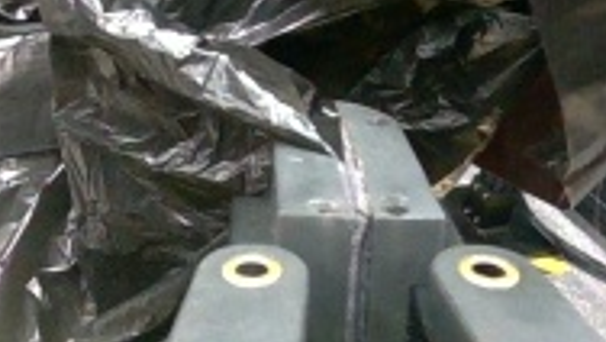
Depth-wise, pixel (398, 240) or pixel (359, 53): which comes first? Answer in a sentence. Of pixel (398, 240) and pixel (359, 53), the one in front from the camera's view is pixel (398, 240).
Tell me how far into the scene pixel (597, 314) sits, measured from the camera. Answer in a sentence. Pixel (597, 314) is at a depth of 173.0 centimeters.
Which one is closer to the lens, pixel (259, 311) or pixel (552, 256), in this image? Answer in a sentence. Measured from the camera, the closer of pixel (259, 311) and pixel (552, 256) is pixel (259, 311).
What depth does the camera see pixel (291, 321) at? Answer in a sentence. The range from the camera to pixel (291, 321) is 6.6 centimeters.
